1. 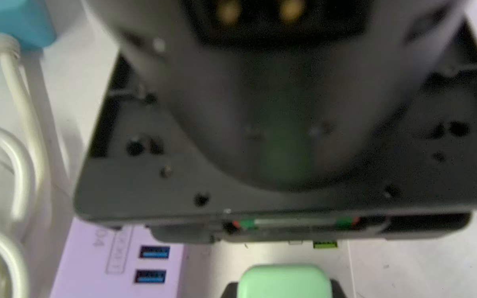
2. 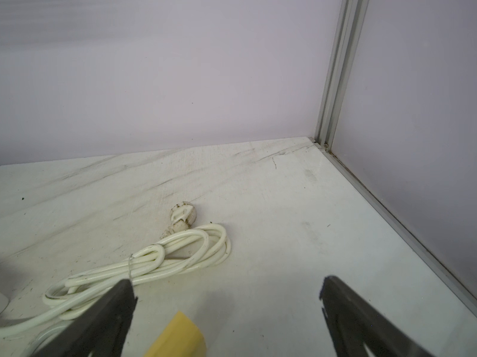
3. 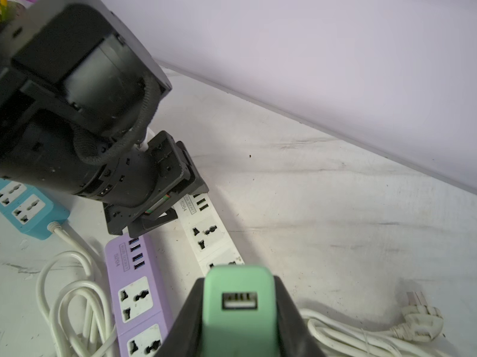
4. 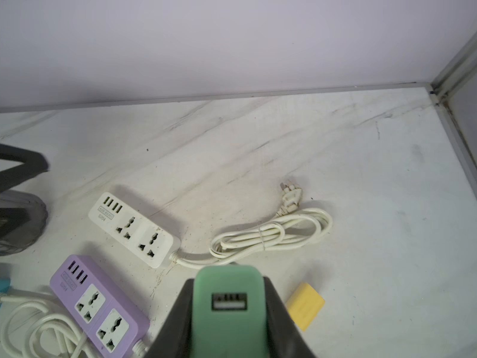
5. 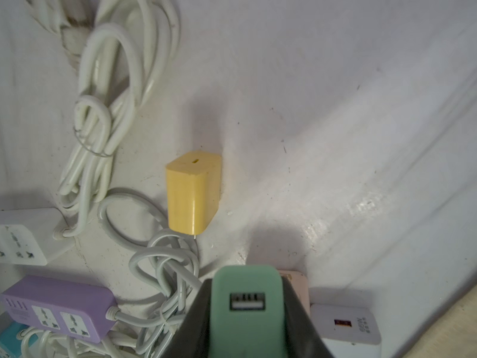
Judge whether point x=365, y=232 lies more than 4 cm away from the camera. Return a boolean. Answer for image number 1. True
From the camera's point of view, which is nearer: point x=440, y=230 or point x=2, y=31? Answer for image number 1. Point x=440, y=230
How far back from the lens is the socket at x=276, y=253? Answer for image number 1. ~16.4 cm
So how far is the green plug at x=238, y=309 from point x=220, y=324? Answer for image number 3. ~0.8 cm
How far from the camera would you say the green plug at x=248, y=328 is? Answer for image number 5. ~7.1 cm
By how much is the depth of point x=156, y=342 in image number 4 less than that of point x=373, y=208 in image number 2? 24.4 cm
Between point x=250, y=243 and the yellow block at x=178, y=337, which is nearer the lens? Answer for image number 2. The yellow block at x=178, y=337
